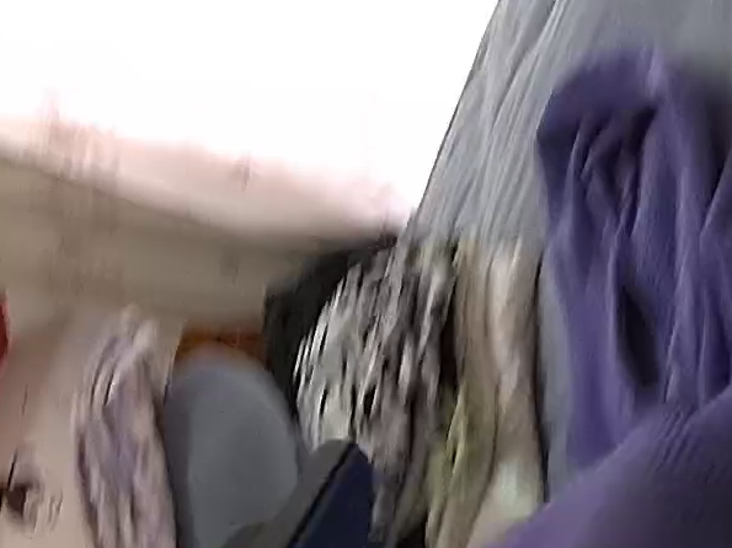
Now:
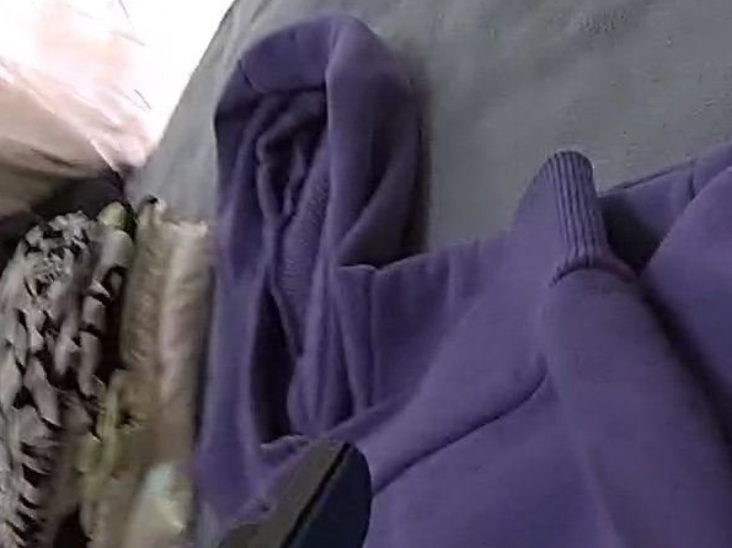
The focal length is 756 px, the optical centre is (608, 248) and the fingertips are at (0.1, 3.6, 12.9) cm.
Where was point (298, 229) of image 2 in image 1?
[644, 226]
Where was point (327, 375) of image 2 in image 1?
[704, 330]
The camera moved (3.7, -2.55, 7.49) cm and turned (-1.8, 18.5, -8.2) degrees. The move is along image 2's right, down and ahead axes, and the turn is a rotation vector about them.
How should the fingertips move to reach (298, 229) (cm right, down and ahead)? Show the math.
In image 1: (644, 226)
Lens distortion: too large to triangulate
Estimated depth ≈ 34.3 cm
Right of the camera ≈ -15.0 cm
Down from the camera ≈ -0.9 cm
Offset = (right, down, depth) - fingertips = (-15.0, -0.9, 34.3) - (0.1, 3.6, 12.9) = (-15.1, -4.5, 21.4) cm
Between the fingers? no
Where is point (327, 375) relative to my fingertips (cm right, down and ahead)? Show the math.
In image 1: (704, 330)
Lens distortion: too large to triangulate
Estimated depth ≈ 29.3 cm
Right of the camera ≈ -11.6 cm
Down from the camera ≈ 5.2 cm
Offset = (right, down, depth) - fingertips = (-11.6, 5.2, 29.3) - (0.1, 3.6, 12.9) = (-11.7, 1.6, 16.4) cm
Between the fingers? no
